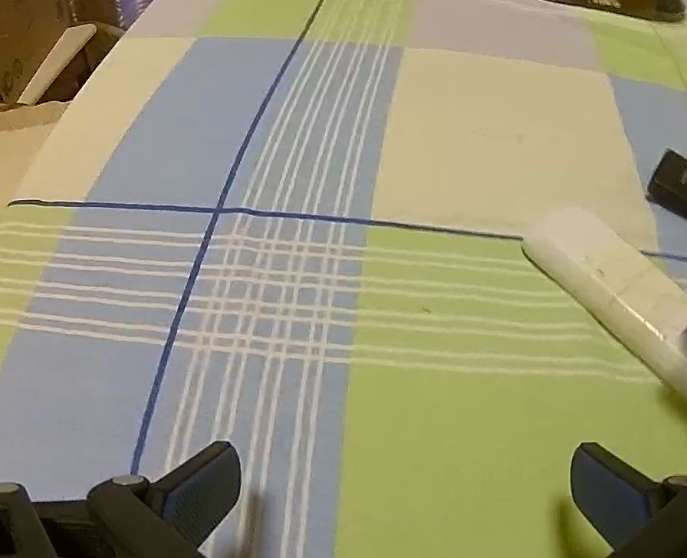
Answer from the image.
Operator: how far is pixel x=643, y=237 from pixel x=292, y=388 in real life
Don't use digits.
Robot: Eighteen centimetres
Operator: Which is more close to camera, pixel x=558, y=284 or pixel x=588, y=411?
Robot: Pixel x=588, y=411
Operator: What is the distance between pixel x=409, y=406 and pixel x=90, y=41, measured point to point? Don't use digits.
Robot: One hundred thirty centimetres
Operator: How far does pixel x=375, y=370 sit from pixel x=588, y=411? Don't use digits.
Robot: Eight centimetres
